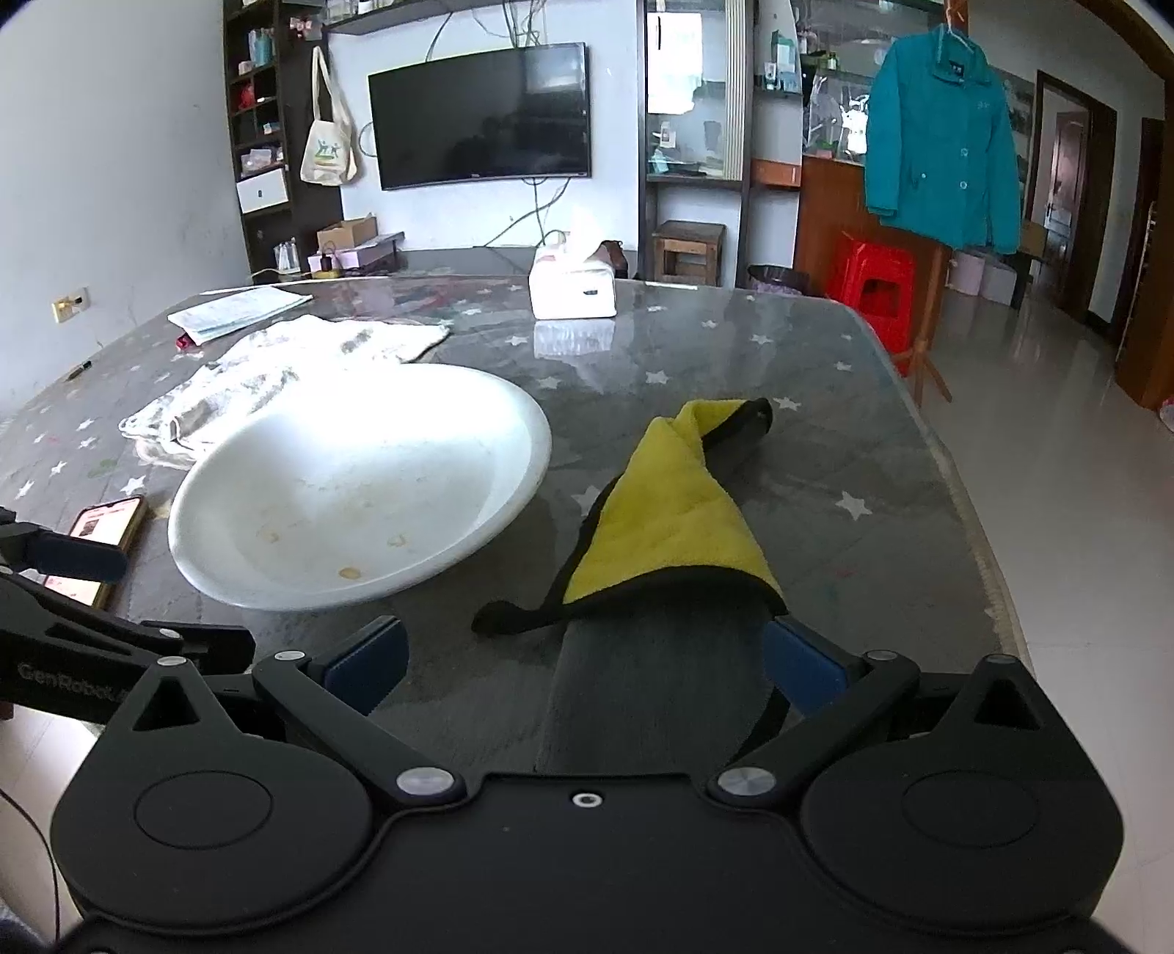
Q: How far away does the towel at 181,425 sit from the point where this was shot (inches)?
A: Around 15.5 in.
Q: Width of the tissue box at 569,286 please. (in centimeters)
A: Best guess: 8.8 cm.
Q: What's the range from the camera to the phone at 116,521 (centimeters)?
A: The depth is 28.5 cm.
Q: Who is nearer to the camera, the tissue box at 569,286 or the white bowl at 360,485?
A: Going with the white bowl.
